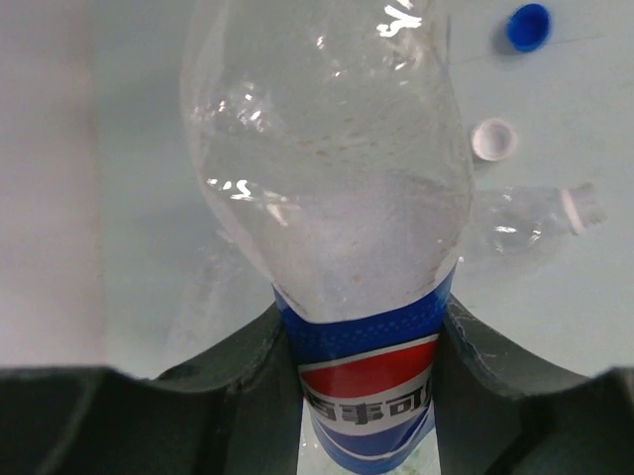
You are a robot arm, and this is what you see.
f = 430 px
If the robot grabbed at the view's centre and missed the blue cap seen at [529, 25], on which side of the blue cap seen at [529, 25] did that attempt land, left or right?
left
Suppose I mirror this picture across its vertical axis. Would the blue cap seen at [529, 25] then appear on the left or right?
left
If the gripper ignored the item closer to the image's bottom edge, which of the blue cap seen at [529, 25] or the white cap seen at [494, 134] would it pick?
the blue cap
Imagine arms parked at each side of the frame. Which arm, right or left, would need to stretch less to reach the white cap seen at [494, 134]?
right
